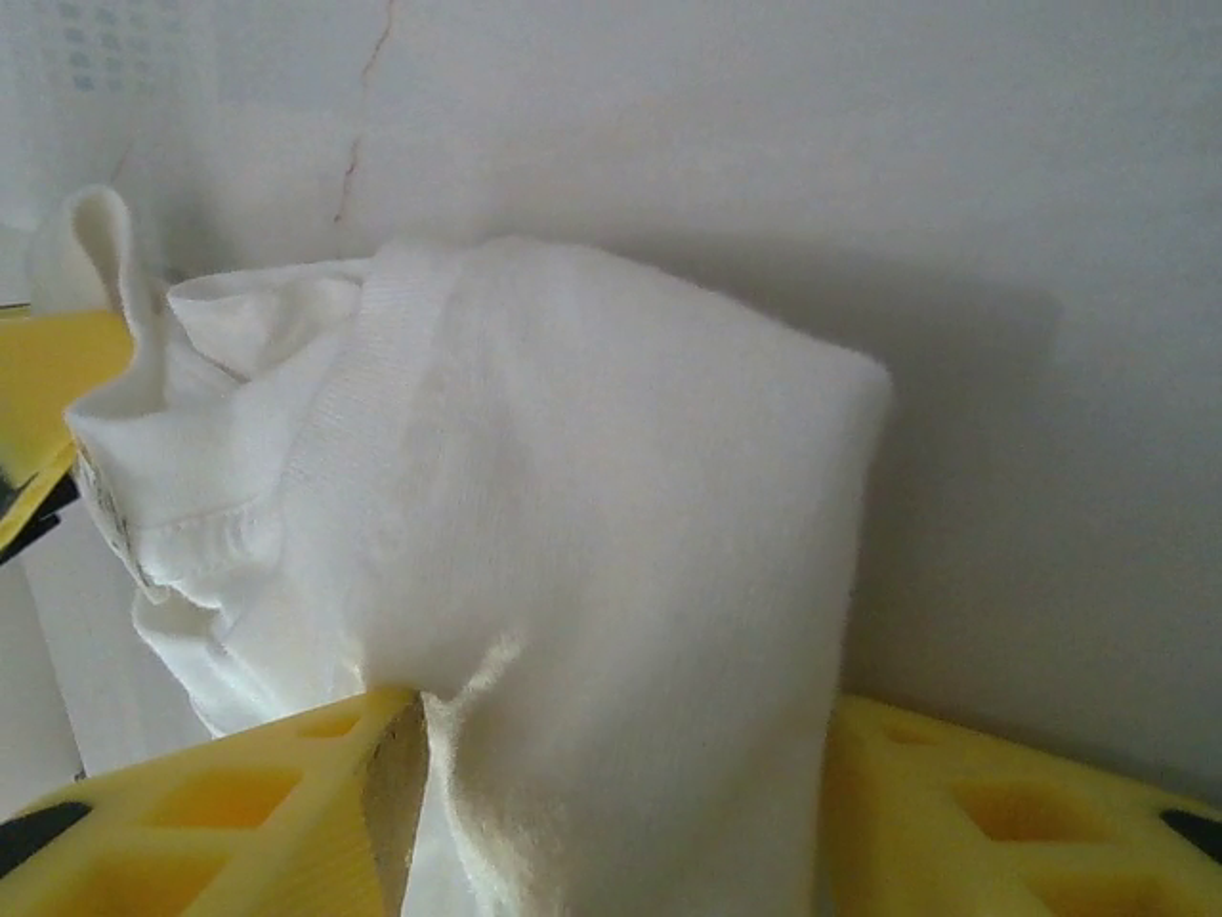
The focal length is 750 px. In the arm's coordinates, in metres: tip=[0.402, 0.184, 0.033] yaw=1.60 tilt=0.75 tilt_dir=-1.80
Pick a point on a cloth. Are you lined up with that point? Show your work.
Cloth: pixel (524, 478)
Spot straight below the gripper: (618, 726)
Gap right in the image ≈ -0.011 m
Gap up in the image ≈ 0.031 m
Image right, in the arm's axes = (cos(yaw), sin(yaw)) = (cos(1.60), sin(1.60)) = (-0.029, 1.000)
Image up, in the arm's axes = (-sin(yaw), cos(yaw)) = (-1.000, -0.029)
Move = gap right × image right + gap up × image up = -0.011 × (-0.029, 1.000) + 0.031 × (-1.000, -0.029) = (-0.031, -0.012) m
Target = tip + move = (0.402, 0.184) + (-0.031, -0.012) = (0.371, 0.172) m
Length of the move = √((-0.031)² + (-0.012)²) = 0.033 m
Lined up (within 0.02 m)? 0.033 ≥ 0.02, so no
